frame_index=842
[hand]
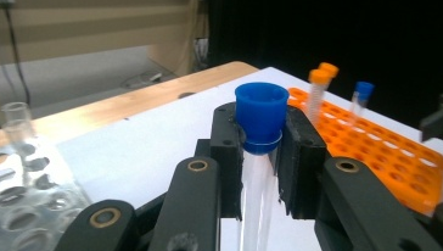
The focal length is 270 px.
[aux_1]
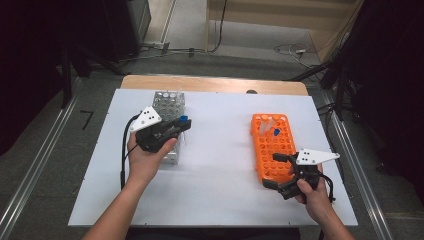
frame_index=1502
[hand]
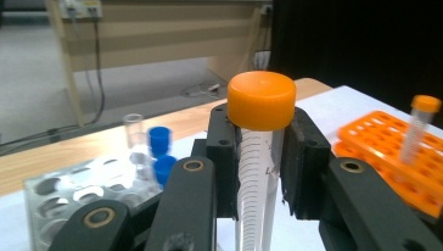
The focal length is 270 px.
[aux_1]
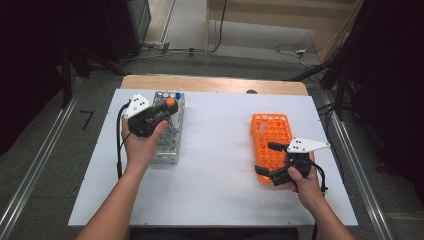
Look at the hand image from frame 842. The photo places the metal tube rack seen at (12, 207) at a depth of one hundred eighty-two millimetres.
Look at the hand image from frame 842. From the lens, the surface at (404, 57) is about nine hundred twenty-five millimetres away.
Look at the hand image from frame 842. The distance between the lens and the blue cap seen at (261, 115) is eighty-eight millimetres.
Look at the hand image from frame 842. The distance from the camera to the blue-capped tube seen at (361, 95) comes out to three hundred ten millimetres.
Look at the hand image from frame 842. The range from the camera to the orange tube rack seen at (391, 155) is three hundred thirty-four millimetres.
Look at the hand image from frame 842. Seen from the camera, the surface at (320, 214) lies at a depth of seventy-seven millimetres.
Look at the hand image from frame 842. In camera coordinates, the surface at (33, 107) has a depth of one thousand five hundred forty-eight millimetres.
